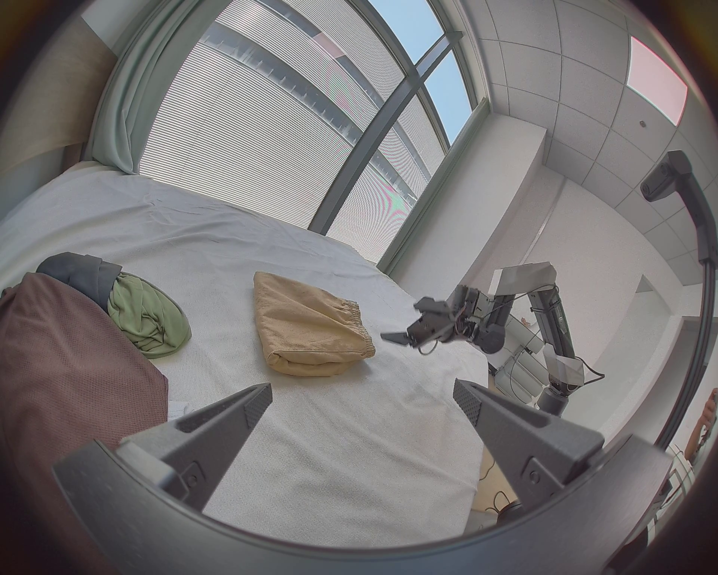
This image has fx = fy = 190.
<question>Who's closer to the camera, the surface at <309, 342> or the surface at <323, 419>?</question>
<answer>surface at <323, 419></answer>
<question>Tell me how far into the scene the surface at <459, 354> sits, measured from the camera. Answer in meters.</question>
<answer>0.820</answer>
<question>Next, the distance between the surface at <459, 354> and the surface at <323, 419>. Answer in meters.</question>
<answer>0.782</answer>
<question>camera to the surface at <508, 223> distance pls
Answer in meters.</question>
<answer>2.035</answer>
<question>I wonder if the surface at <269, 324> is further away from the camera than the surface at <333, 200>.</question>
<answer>no</answer>
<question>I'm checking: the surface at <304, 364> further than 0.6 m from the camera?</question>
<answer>no</answer>
